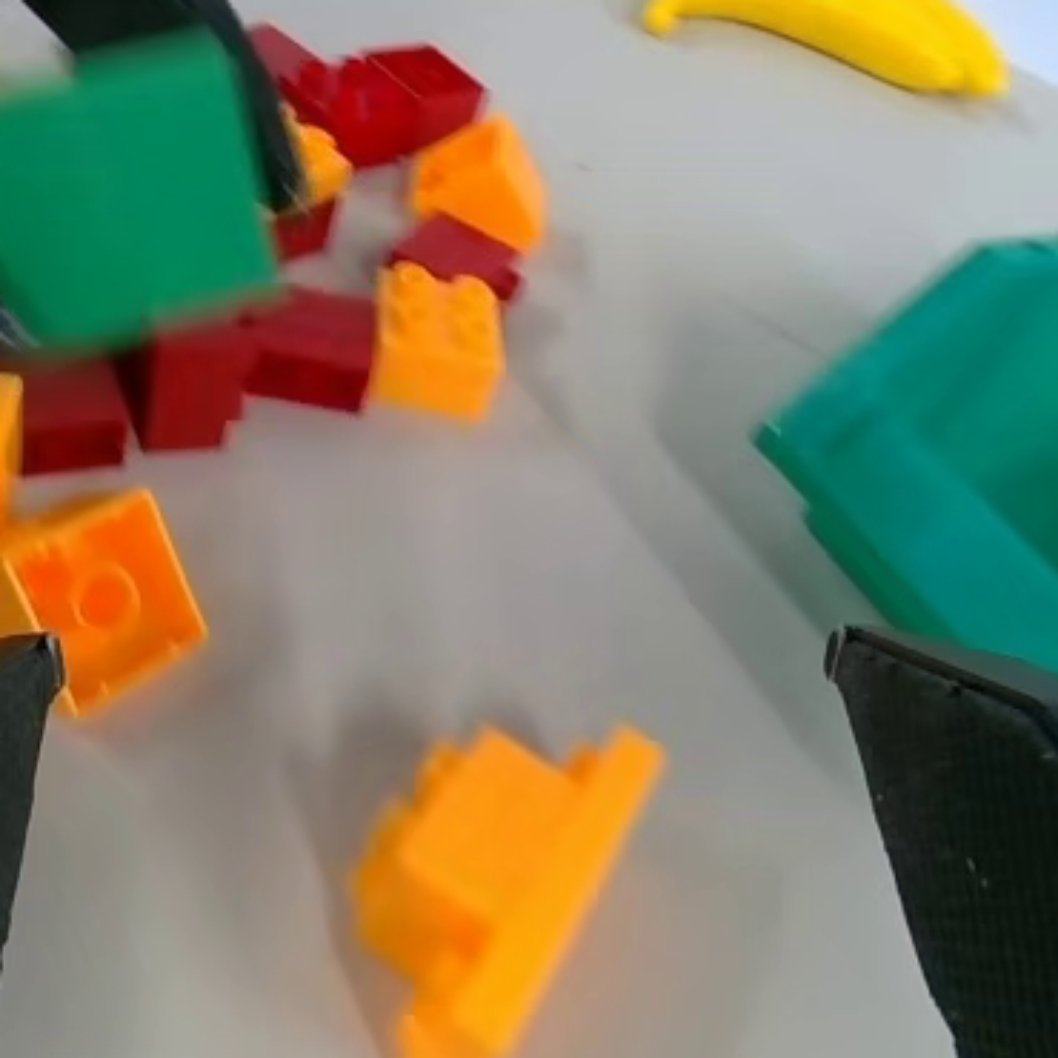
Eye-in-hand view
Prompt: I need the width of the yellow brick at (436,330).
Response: 3.1 cm

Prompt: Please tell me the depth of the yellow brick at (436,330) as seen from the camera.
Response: 27.5 cm

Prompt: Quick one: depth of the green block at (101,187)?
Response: 14.1 cm

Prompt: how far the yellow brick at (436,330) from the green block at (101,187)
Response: 14.3 cm

